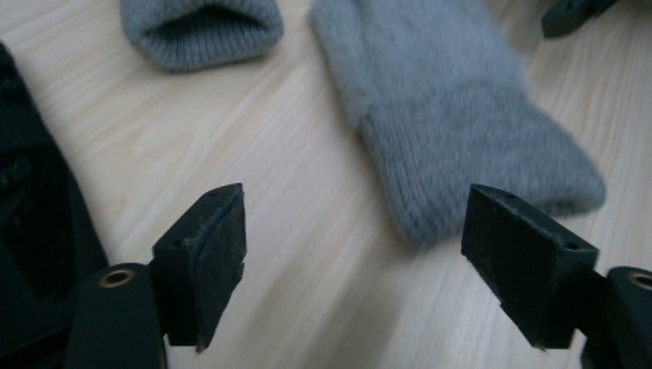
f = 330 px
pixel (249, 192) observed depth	5.8 inches
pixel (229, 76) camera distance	7.1 inches
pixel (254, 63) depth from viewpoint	7.4 inches
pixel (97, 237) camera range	5.0 inches
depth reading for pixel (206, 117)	6.5 inches
